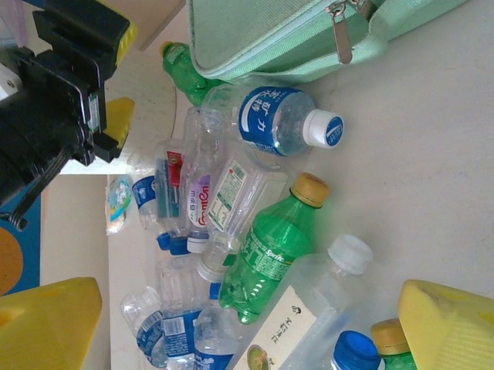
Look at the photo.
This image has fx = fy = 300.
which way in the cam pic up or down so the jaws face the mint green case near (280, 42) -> up
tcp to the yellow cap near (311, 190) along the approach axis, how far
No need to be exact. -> 15 centimetres
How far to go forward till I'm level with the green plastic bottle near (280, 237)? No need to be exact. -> 14 centimetres
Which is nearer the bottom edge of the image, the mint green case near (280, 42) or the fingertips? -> the fingertips
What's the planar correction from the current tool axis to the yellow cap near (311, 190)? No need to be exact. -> 5 centimetres right, 5 centimetres down
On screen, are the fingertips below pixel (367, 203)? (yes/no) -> yes
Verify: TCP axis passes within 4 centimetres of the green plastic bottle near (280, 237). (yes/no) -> no
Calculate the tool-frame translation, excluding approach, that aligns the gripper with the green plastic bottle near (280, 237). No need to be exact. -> 3 centimetres right, 8 centimetres down
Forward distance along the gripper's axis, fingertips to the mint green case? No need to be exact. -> 19 centimetres
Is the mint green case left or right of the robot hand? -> right
